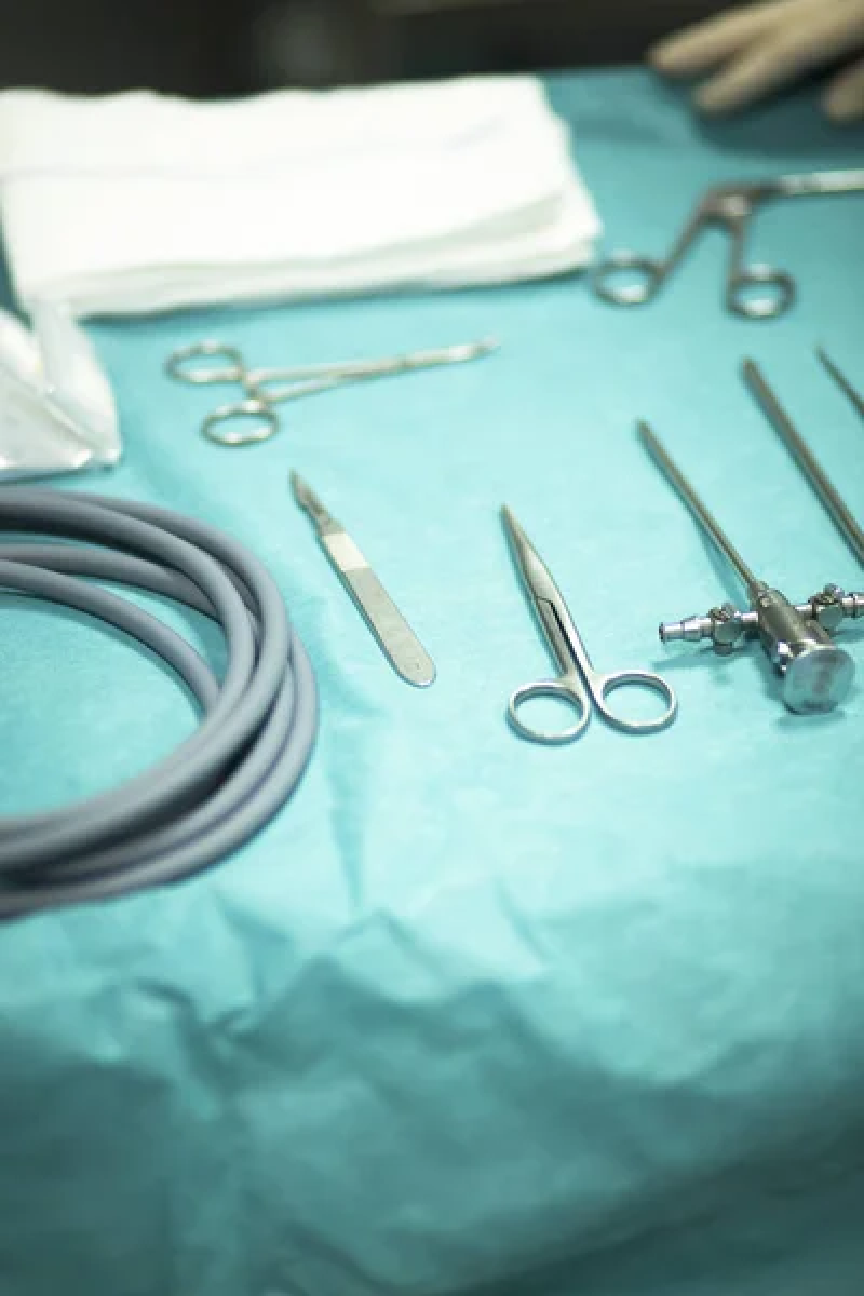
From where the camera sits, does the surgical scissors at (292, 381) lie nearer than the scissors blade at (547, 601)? nope
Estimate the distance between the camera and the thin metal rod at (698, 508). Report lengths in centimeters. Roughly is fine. 98 cm
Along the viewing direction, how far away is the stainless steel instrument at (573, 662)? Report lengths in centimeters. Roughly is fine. 89 cm
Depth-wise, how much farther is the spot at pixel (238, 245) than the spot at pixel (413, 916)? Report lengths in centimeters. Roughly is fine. 30 cm
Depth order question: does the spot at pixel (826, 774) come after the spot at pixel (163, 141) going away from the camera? nope
